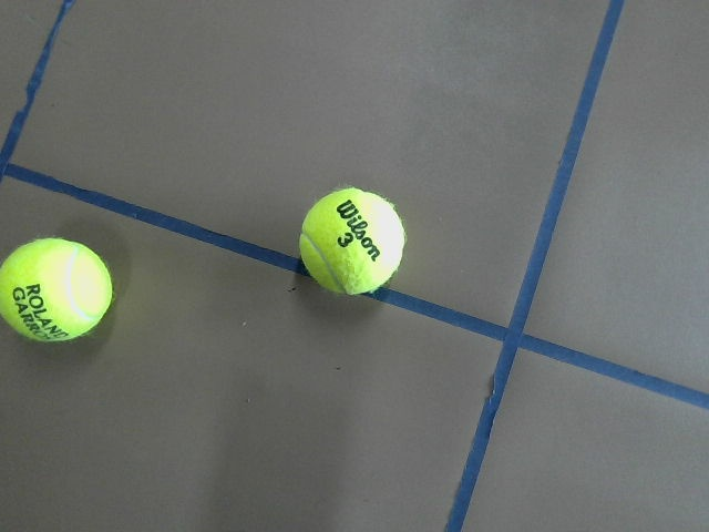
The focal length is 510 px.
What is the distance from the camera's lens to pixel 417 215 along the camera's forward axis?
14.62 inches

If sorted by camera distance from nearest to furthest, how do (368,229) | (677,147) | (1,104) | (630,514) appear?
(368,229) < (630,514) < (677,147) < (1,104)

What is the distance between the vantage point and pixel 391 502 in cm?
35.2

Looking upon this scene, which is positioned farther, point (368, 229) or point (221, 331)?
point (221, 331)

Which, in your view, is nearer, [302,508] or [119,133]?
[302,508]

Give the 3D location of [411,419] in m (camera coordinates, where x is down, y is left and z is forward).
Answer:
(0.108, -0.039, 0.357)

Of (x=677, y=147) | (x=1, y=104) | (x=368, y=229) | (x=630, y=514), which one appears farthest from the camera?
(x=1, y=104)

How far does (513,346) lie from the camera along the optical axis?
35.9 cm

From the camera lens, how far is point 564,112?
376 millimetres

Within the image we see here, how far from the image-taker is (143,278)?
375 mm

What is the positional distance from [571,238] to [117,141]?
342 millimetres

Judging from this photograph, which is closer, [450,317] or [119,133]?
[450,317]

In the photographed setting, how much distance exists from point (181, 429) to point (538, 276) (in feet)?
0.904

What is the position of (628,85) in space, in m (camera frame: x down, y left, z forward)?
(-0.131, -0.201, 0.376)

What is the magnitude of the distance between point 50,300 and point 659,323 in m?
0.403

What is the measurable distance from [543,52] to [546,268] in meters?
0.162

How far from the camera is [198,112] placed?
0.387 m

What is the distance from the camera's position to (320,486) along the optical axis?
0.355m

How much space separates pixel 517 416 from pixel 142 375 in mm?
267

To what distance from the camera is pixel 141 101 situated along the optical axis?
0.390 meters

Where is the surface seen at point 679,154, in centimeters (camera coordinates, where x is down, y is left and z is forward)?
(-7.9, -23.4, 36.9)

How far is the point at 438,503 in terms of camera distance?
1.150 feet

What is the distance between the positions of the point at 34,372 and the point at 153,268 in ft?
0.373
